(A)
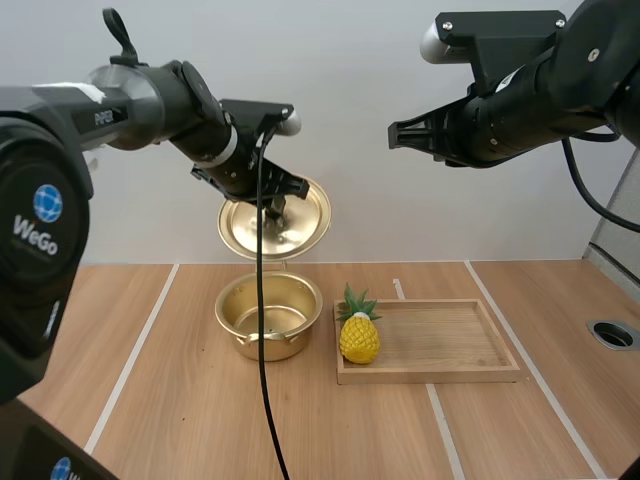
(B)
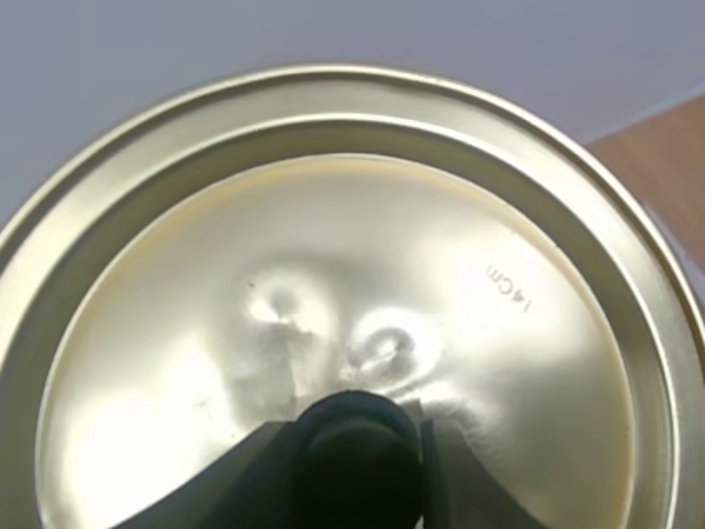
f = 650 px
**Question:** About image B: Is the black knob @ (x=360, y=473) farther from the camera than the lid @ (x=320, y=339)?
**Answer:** No

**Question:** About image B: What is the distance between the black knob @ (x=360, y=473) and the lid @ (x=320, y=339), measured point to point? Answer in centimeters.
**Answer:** Just about 4.0 centimetres.

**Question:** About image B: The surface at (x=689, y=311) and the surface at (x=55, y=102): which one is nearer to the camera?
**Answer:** the surface at (x=689, y=311)

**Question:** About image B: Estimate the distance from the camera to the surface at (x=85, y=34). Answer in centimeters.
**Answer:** Roughly 20.4 centimetres from the viewpoint.

